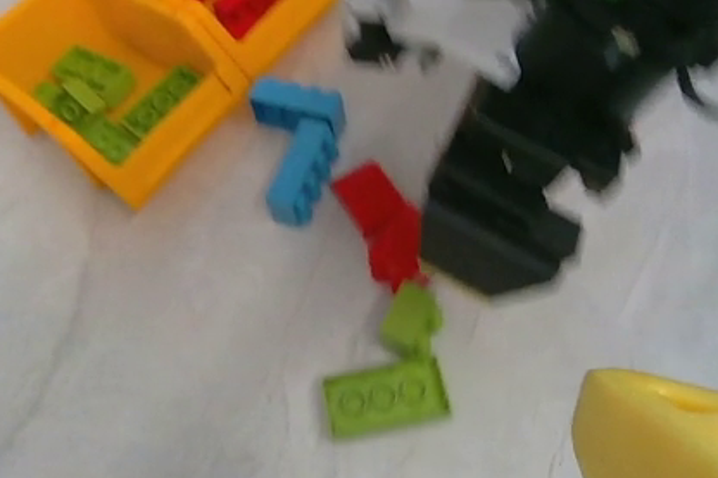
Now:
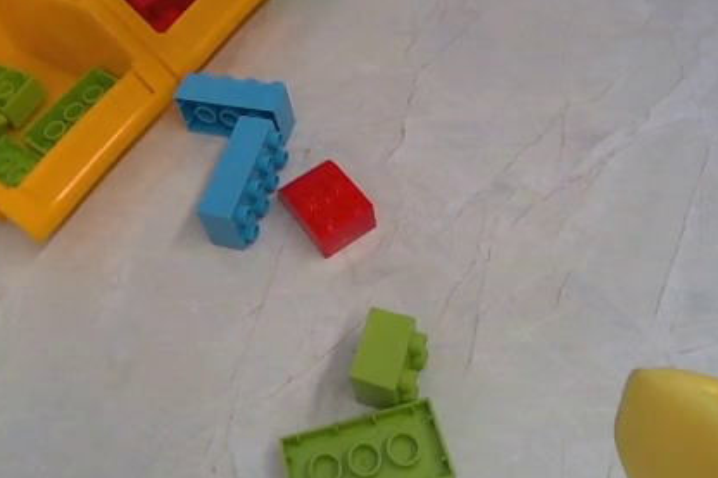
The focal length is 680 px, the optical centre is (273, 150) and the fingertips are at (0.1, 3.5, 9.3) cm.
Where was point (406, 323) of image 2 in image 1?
[427, 297]
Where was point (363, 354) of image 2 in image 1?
[390, 318]
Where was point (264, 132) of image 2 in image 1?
[322, 133]
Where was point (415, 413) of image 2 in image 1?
[425, 366]
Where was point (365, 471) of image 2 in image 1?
[384, 406]
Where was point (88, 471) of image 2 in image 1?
[173, 391]
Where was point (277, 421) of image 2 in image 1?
[320, 363]
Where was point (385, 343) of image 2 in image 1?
[409, 311]
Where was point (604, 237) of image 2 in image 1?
[592, 242]
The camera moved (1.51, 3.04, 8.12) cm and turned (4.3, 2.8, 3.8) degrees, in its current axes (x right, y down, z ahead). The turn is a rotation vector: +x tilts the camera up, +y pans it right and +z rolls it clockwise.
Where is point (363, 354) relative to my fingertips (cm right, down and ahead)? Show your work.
Same point in image 1: (390, 318)
Lens distortion: small, but the shift is too small to rely on once the turn is undone
Estimated depth ≈ 27.2 cm
Right of the camera = (x - centre x) · depth / focal length = (363 - 273) · 27.2 / 680 = 3.6 cm
Down from the camera = (y - centre y) · depth / focal length = (354 - 150) · 27.2 / 680 = 8.2 cm
Offset = (right, down, depth) - fingertips = (3.6, 8.2, 27.2) - (0.1, 3.5, 9.3) = (3.5, 4.7, 17.9) cm
Between the fingers? no
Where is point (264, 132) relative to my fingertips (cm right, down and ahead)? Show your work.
Same point in image 1: (322, 133)
Lens distortion: small
Without the rotation = (322, 133) rotated by (-4.3, -2.8, -3.8) degrees = (289, 182)
Disparity in y = 182 - 132 = 50 px
Pixels from centre = 182 - 150 = 32 px
Depth = (focal length · move down - pixels from centre · move ahead) / disparity = (680 · 3.04 - 32 · 8.12) / 50 = (2067.2 - 259.84) / 50 = 1807.36 / 50 = 36.1 cm
Right of the camera = (x - centre x) · depth / focal length = (264 - 273) · 36.1 / 680 = -0.5 cm
Down from the camera = (y - centre y) · depth / focal length = (132 - 150) · 36.1 / 680 = -1.0 cm
Offset = (right, down, depth) - fingertips = (-0.5, -1.0, 36.1) - (0.1, 3.5, 9.3) = (-0.6, -4.5, 26.8) cm
Between the fingers? no
